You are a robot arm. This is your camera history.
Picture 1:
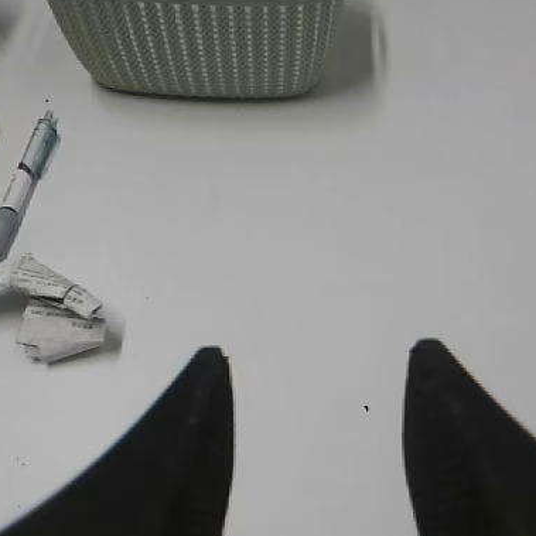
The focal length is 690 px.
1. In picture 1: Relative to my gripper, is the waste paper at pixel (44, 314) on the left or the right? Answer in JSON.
{"value": "left"}
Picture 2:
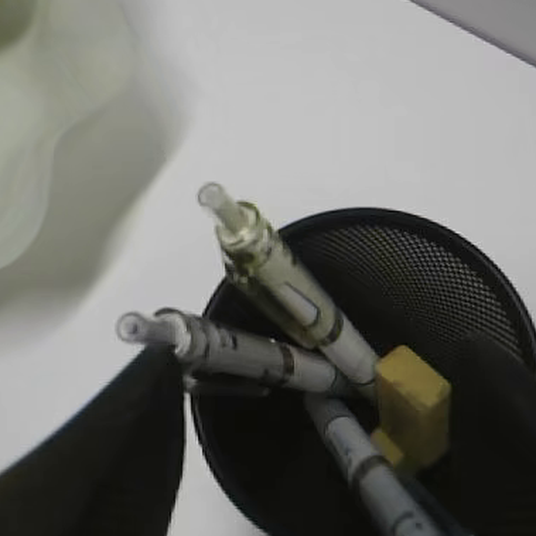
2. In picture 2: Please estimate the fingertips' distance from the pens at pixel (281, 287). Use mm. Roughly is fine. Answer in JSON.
{"value_mm": 40}
